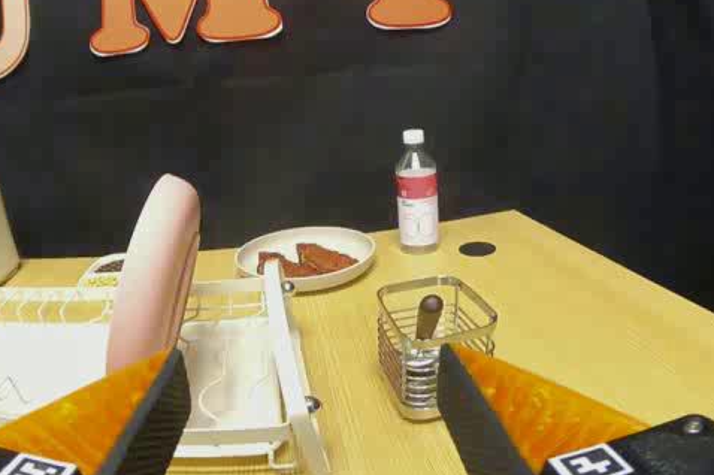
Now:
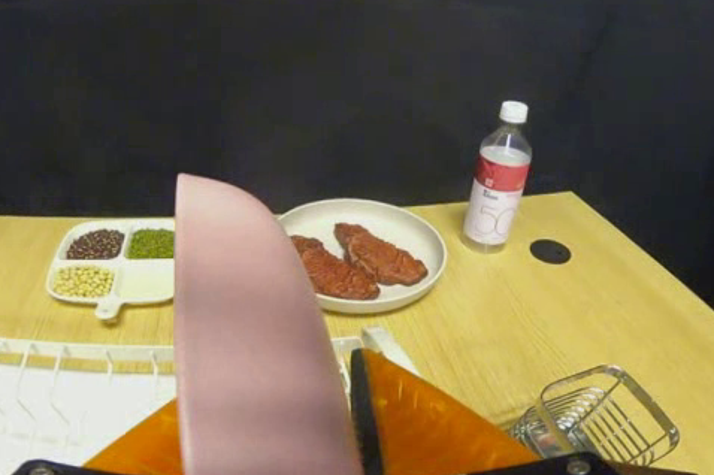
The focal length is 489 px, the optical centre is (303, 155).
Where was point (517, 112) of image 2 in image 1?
[416, 136]
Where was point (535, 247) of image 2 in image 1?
[465, 247]
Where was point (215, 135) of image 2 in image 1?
[209, 191]
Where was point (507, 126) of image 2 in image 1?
[411, 148]
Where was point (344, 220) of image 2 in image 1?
[303, 241]
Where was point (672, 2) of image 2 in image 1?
[579, 30]
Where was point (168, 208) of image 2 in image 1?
hidden
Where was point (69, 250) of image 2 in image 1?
[95, 270]
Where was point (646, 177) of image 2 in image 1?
[598, 190]
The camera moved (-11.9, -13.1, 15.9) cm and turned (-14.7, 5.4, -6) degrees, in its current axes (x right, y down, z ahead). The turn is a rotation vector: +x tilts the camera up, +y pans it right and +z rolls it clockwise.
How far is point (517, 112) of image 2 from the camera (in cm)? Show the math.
In image 1: (416, 136)
Lens distortion: too large to triangulate
Depth by eye ≈ 46.3 cm
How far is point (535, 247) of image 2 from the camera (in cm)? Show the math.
In image 1: (465, 247)
Lens distortion: too large to triangulate
Depth by eye ≈ 52.8 cm
